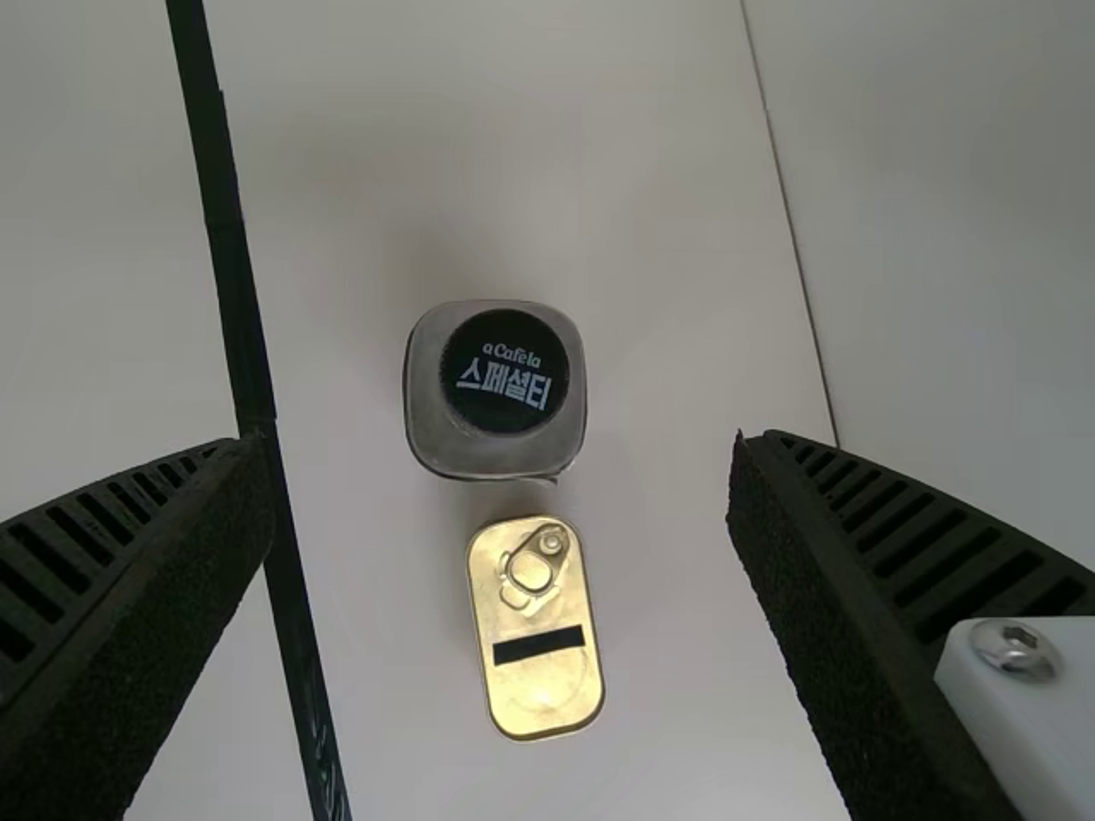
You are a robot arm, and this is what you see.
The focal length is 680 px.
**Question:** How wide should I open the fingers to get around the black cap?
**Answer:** approx. 37 mm

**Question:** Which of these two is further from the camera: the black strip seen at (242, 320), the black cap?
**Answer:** the black strip

